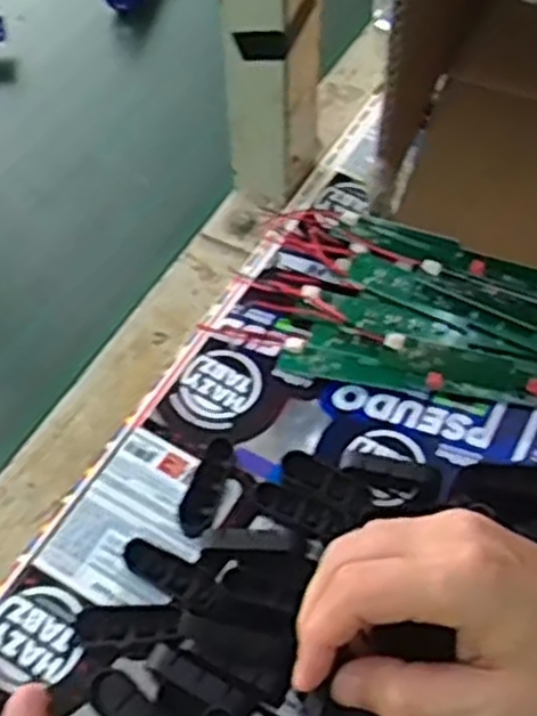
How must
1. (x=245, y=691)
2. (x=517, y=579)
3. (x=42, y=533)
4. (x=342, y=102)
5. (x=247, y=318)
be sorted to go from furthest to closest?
(x=342, y=102), (x=247, y=318), (x=42, y=533), (x=245, y=691), (x=517, y=579)

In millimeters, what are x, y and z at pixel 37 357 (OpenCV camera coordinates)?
(-131, -2, 506)

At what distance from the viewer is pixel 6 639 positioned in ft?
1.294

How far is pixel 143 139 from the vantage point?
1.929 ft

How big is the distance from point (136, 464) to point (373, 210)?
0.618ft

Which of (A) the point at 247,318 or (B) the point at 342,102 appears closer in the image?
(A) the point at 247,318

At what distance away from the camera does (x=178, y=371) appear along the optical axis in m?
0.464

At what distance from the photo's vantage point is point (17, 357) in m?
0.507

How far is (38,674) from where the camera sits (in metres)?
0.387

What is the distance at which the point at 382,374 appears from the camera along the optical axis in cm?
45.7

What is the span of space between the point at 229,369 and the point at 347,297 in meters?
0.076

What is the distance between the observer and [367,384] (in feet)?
1.494

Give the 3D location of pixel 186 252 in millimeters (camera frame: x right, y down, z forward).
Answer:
(-49, -65, 525)

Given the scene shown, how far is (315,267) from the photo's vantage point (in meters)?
0.494

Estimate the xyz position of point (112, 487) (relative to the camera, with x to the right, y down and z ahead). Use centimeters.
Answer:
(-7.4, 6.1, 43.0)

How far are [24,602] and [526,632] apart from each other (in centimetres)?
22.0

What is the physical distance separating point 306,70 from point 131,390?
202 mm

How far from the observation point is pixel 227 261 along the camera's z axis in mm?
519

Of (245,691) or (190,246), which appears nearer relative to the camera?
(245,691)

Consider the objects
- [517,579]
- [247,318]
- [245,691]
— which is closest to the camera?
[517,579]

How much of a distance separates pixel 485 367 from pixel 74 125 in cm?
34.0

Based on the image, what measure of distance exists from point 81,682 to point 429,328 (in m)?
0.231

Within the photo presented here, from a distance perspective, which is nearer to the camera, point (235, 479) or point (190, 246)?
point (235, 479)
